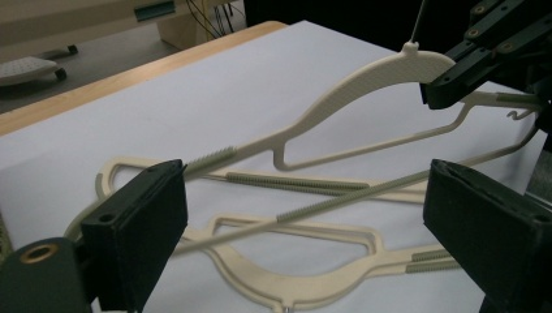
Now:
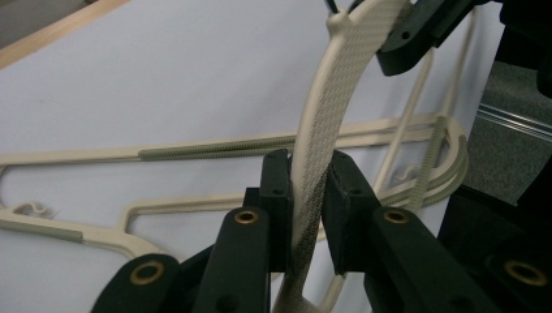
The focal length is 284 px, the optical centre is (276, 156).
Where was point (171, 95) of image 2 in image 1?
[253, 133]
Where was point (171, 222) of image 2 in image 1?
[249, 235]
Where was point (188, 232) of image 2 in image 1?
[263, 247]
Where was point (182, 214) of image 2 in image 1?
[259, 231]
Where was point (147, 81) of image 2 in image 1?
[234, 118]
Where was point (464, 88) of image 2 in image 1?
[511, 168]
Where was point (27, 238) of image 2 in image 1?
hidden
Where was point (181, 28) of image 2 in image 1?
[264, 80]
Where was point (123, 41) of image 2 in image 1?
[216, 83]
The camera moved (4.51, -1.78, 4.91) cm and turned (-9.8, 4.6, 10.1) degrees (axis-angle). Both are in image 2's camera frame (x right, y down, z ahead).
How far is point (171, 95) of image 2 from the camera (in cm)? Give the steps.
Match in image 1: (253, 133)
Lens distortion: small
With the camera's turn undone = (253, 133) rotated by (9.8, -4.6, -10.1) degrees = (221, 89)
Parallax in x = 221 - 171 = 50 px
Pixels from centre = 221 - 276 = -55 px
Depth = (focal length * move right - pixels from centre * move ahead) / parallax = (284 * 4.51 - (-55) * 4.91) / 50 = (1280.84 - (-270.05)) / 50 = 1550.89 / 50 = 31.0 cm
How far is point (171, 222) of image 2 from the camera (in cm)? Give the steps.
Match in image 1: (249, 235)
Lens distortion: small
With the camera's turn undone = (249, 235) rotated by (9.8, -4.6, -10.1) degrees = (237, 191)
Parallax in x = 237 - 171 = 66 px
Pixels from centre = 237 - 276 = -39 px
Depth = (focal length * move right - pixels from centre * move ahead) / parallax = (284 * 4.51 - (-39) * 4.91) / 66 = (1280.84 - (-191.49)) / 66 = 1472.33 / 66 = 22.3 cm
